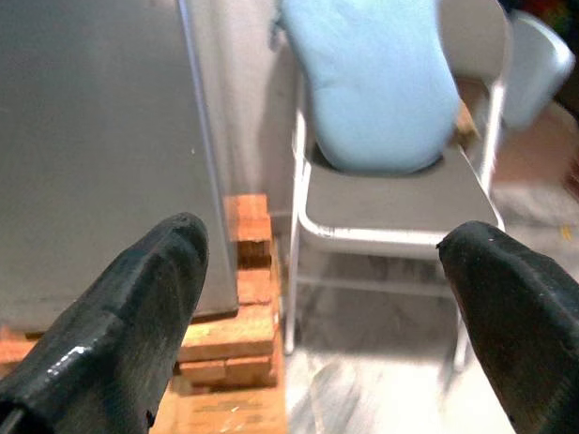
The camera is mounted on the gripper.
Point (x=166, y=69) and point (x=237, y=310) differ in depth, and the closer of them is point (x=166, y=69).
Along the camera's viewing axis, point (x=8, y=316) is 27.4 inches out.
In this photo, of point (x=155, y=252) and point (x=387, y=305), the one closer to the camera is point (x=155, y=252).
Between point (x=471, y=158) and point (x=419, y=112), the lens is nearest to point (x=419, y=112).
